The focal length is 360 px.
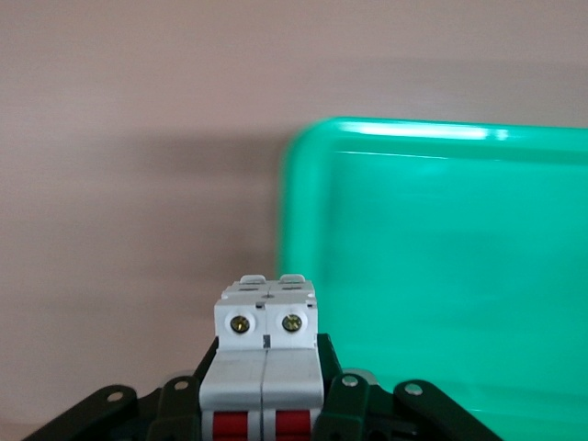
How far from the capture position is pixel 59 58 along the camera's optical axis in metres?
0.268

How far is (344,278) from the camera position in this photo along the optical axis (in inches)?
11.44

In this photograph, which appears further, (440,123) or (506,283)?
(506,283)

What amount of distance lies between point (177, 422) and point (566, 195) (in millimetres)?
296

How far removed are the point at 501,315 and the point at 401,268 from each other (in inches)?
3.61

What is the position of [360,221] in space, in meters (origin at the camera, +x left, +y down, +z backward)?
(-0.050, 0.000, -0.278)

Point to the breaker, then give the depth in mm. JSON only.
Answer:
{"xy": [266, 358], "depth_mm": 122}

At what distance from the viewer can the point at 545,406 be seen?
0.304m

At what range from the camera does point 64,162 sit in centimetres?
28.6

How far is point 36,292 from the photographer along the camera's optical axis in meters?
0.317

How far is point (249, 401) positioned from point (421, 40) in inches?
9.78

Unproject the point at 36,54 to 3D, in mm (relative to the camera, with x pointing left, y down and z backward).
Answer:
(198, -127, -268)

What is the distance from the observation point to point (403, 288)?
11.36 inches

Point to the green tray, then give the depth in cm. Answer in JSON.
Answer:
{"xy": [441, 276], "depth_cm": 28.3}

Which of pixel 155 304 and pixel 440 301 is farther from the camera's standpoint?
pixel 155 304

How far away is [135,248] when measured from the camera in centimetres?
29.9

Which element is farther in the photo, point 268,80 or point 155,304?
point 155,304

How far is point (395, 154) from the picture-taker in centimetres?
26.3

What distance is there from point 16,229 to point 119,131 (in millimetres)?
132
